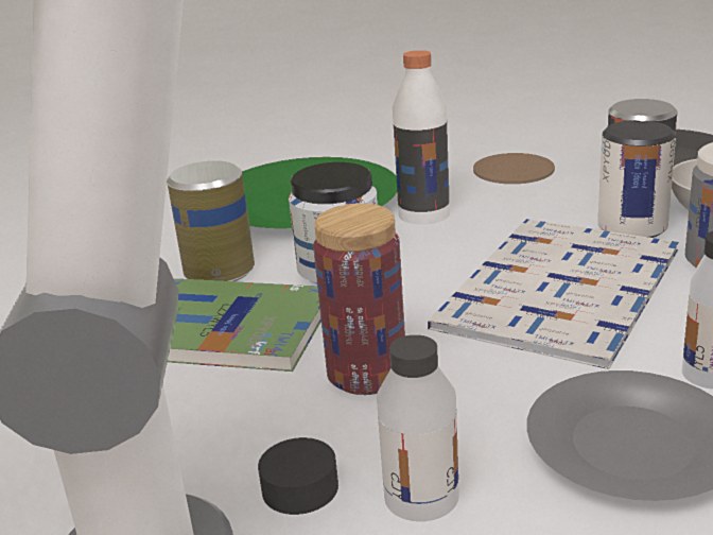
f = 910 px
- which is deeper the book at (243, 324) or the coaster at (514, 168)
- The coaster
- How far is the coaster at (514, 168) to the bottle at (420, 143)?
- ~8.5in
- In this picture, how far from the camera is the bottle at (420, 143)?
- ~38.6in
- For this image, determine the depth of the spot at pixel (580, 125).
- ~51.0in
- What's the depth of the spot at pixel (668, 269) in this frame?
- ~34.7in
